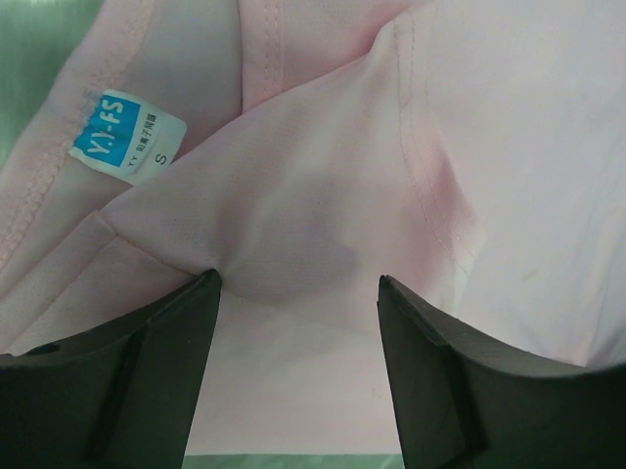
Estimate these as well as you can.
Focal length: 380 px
### how far sideways is the fabric at pixel (x=428, y=144) from the tool tip
A: 2 inches to the right
B: 2 inches to the left
A

### Report fingertip-to-blue size label at pixel (x=105, y=139) range.
A: 1 inch
B: 2 inches
C: 5 inches
D: 3 inches
D

